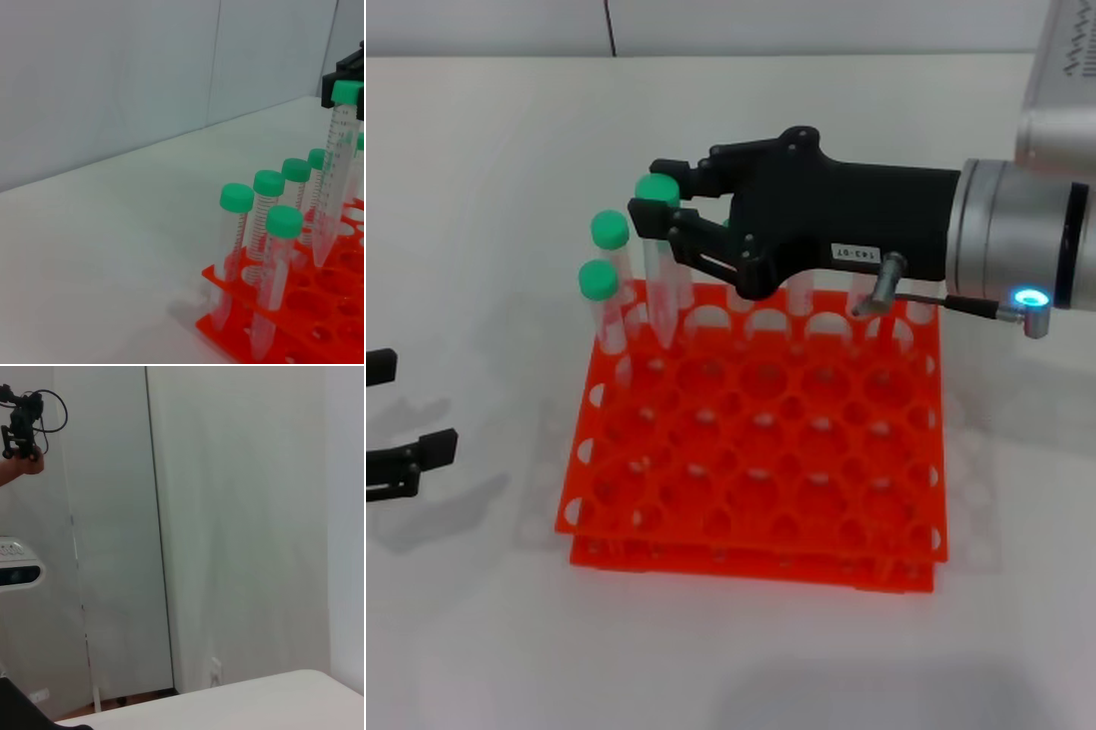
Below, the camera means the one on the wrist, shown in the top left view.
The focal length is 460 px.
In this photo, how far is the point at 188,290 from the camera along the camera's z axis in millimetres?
376

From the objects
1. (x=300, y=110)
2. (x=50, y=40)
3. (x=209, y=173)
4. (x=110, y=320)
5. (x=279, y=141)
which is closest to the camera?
(x=110, y=320)

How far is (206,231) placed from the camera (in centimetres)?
46.0

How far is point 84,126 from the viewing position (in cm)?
54.7

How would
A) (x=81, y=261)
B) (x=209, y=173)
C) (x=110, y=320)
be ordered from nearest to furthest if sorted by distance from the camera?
(x=110, y=320), (x=81, y=261), (x=209, y=173)

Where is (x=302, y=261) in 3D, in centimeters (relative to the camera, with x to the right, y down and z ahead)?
(9.1, 6.0, 35.0)

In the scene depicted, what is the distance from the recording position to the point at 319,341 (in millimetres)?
277

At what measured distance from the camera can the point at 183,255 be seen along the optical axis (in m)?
0.420

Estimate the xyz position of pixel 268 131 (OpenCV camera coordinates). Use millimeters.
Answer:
(141, -83, 752)

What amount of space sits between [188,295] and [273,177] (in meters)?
0.127

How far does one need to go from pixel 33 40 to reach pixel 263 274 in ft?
1.074

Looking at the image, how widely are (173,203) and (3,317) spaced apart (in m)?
0.220

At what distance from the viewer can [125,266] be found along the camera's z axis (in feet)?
1.302

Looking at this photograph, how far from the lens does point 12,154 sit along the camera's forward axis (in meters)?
0.490

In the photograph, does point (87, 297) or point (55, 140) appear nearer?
point (87, 297)

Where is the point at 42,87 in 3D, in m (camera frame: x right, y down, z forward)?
(-0.144, -0.098, 0.486)

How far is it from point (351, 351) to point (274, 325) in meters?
0.047

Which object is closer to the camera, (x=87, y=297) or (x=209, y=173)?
(x=87, y=297)

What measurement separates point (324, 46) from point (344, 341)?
2.579ft

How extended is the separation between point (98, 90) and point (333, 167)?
0.324 m

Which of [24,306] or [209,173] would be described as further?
[209,173]

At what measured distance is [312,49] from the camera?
0.912 metres

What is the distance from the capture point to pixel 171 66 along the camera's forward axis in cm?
62.1
